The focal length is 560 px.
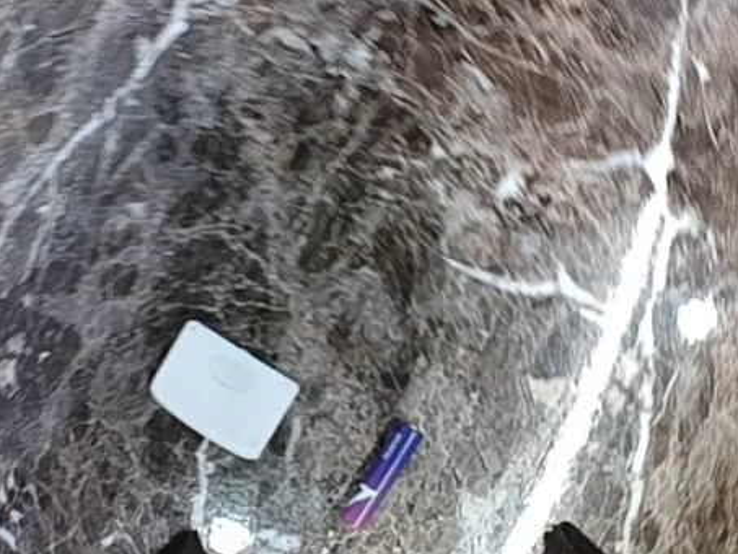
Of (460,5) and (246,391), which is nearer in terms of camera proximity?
(246,391)

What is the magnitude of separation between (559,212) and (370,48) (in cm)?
10.1

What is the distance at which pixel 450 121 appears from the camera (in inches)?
8.38

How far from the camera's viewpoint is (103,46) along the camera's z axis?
22.1cm

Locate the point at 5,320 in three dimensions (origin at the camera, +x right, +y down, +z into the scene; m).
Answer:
(-0.158, 0.020, 0.208)

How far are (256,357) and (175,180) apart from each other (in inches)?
3.07

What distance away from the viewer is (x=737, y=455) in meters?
0.195

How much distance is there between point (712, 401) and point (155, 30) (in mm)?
288

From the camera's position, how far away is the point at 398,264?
20.7 centimetres

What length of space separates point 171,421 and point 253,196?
9.3 cm

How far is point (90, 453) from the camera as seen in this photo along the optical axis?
0.201m

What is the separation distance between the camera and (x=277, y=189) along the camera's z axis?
21.1cm

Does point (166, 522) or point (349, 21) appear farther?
point (349, 21)

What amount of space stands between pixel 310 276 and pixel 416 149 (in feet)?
0.208

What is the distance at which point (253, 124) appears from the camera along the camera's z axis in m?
0.215

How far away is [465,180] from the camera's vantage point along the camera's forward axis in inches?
8.27

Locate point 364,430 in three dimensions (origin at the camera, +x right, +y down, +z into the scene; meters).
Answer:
(-0.002, 0.057, 0.201)

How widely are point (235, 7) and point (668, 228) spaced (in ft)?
0.679

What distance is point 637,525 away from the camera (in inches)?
7.60

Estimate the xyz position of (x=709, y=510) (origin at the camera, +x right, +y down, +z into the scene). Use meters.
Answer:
(0.144, 0.100, 0.192)
